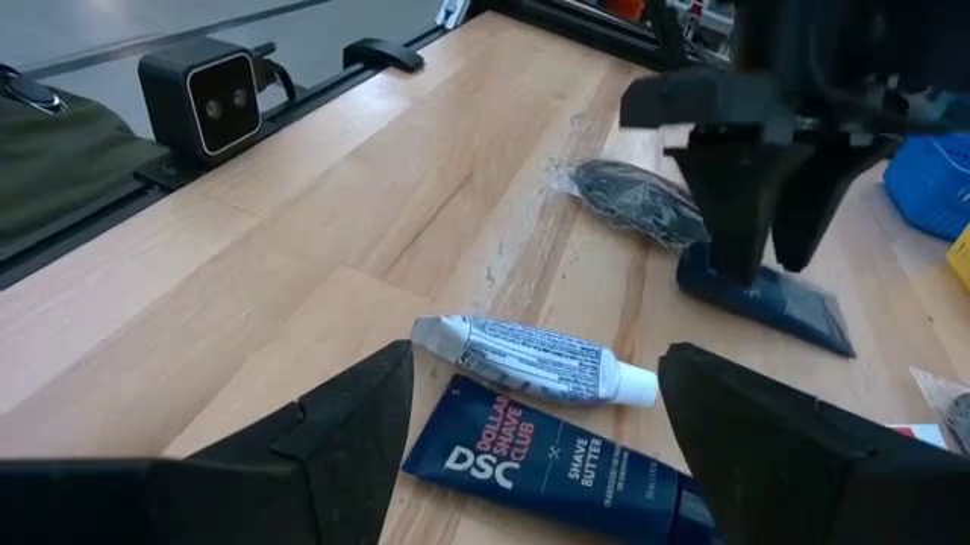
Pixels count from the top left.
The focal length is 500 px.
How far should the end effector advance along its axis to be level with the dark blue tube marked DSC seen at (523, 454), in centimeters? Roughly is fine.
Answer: about 3 centimeters
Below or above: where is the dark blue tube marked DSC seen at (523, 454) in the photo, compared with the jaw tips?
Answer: below
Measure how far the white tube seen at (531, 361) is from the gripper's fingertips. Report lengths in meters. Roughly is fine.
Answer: about 0.07 meters
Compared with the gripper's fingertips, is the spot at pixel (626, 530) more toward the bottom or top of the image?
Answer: bottom
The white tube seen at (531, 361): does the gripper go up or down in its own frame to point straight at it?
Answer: down
